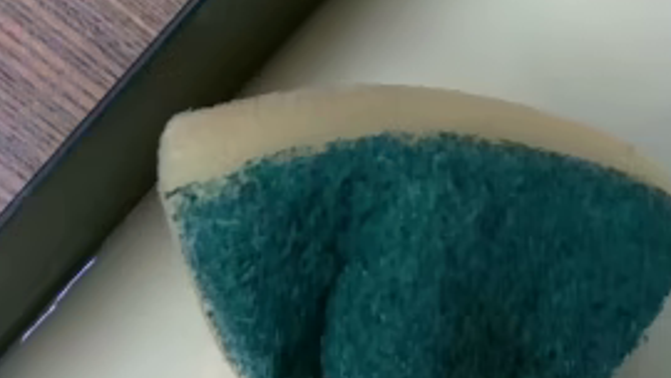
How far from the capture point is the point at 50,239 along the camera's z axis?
12.9 centimetres

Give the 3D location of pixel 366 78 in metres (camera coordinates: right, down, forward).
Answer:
(0.006, -0.019, 0.143)

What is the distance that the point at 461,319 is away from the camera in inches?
3.32

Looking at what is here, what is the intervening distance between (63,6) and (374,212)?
90 mm

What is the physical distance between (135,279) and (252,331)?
71 millimetres

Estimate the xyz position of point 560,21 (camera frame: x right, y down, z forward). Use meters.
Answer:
(0.039, -0.029, 0.138)

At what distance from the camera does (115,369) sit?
0.15 metres

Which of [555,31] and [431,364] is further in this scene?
[555,31]

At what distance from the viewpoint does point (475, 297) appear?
0.09m

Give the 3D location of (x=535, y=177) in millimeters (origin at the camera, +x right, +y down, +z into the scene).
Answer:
(22, -1, 86)

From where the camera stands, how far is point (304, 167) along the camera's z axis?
0.274 feet

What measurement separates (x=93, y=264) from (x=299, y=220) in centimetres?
7.8

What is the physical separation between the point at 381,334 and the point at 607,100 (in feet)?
0.26

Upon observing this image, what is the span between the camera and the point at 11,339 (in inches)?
5.97

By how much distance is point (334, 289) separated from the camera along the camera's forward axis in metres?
0.09

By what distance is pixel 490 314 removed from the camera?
0.281 feet

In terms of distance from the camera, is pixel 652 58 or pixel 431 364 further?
pixel 652 58

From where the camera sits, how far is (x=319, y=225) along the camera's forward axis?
0.08 meters
